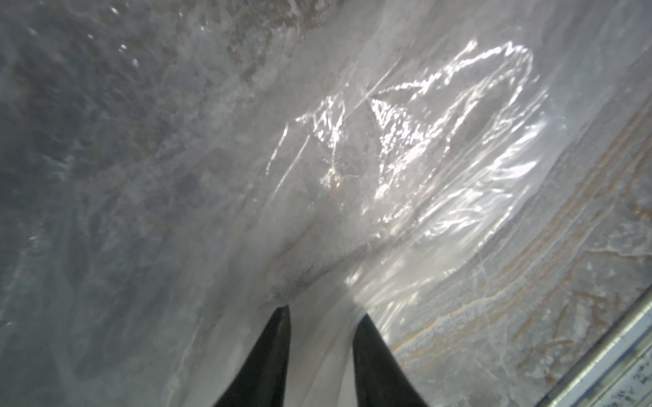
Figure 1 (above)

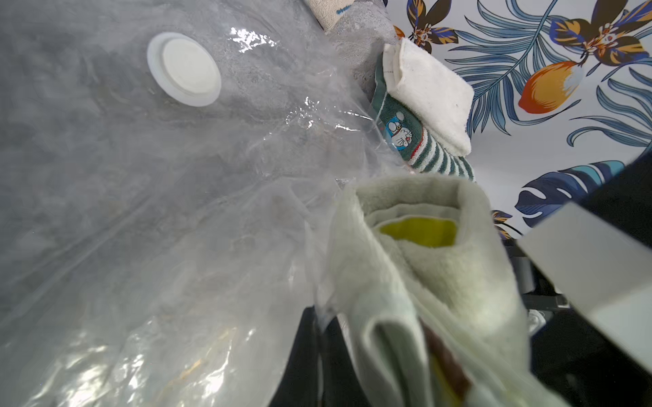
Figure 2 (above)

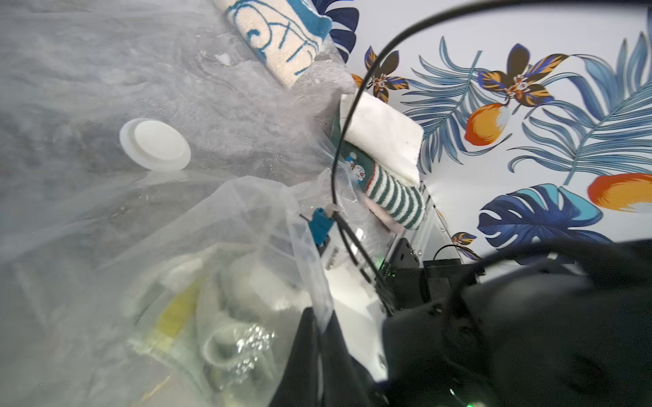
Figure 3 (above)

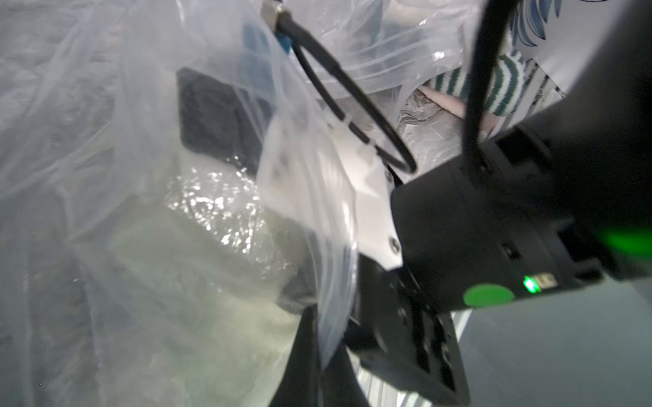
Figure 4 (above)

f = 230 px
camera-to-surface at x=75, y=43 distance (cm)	23
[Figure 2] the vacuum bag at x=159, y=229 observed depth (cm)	16
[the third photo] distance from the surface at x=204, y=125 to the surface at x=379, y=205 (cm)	30
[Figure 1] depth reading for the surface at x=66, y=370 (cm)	11
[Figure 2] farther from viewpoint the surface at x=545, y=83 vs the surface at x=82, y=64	surface at x=545, y=83
